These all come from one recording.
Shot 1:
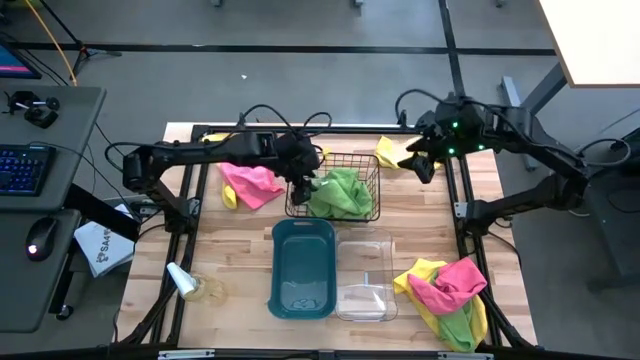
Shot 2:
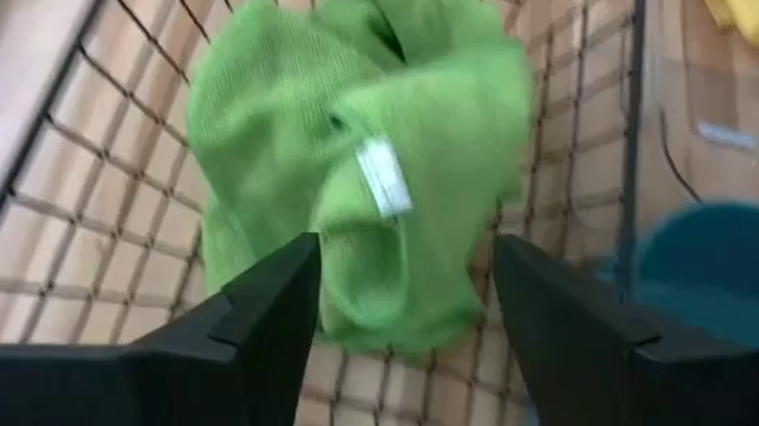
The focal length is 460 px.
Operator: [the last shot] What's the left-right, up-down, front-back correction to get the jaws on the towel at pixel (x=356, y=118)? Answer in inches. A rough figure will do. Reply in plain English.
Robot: The fingertips will meet the towel at pixel (x=356, y=118) after a gripper-frame move of 1 in left, 1 in up and 3 in forward.
